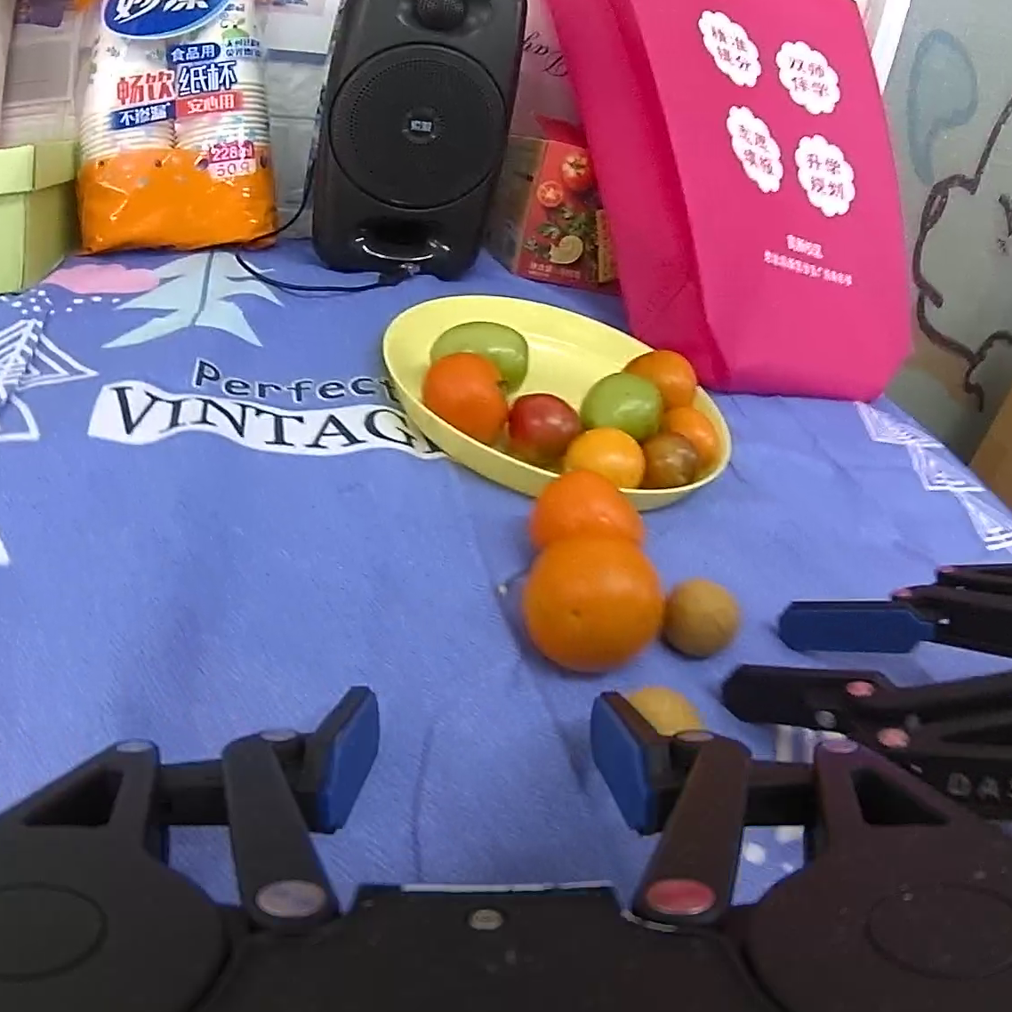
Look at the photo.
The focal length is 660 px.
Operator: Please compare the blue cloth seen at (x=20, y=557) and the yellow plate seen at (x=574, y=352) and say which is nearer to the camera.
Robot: The blue cloth
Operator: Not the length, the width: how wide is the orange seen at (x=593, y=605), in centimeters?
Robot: 4 cm
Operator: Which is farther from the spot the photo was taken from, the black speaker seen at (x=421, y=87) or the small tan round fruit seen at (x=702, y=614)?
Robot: The black speaker
